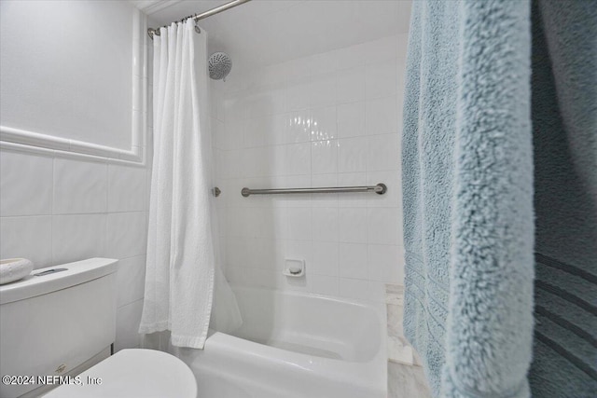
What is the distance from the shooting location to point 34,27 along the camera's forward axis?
30.6 inches

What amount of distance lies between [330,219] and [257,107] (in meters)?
0.97

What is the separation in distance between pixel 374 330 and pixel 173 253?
109 centimetres

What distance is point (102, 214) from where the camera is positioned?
94 centimetres

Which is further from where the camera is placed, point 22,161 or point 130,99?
point 130,99

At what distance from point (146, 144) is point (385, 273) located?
4.88ft

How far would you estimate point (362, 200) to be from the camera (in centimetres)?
140

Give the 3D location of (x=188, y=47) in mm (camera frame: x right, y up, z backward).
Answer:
(-519, 720, -1060)

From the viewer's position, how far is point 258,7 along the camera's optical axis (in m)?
1.13

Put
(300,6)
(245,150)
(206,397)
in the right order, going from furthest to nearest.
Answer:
(245,150) → (300,6) → (206,397)

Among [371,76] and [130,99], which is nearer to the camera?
[130,99]

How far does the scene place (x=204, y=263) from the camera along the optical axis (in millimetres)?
988

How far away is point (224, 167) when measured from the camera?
174 centimetres

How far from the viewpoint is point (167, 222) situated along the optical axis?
3.45ft

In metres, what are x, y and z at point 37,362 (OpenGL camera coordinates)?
(-0.74, -0.46, -0.63)

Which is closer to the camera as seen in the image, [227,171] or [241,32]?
[241,32]

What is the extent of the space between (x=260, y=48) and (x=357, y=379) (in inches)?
69.4

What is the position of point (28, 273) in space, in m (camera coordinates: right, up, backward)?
(-0.77, -0.21, -0.64)

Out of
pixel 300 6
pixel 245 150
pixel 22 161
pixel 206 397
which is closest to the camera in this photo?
pixel 22 161

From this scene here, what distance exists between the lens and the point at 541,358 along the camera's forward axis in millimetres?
203

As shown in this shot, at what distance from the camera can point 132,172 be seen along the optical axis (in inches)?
41.6

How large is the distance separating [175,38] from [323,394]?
5.36 ft

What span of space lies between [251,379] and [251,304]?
2.36ft
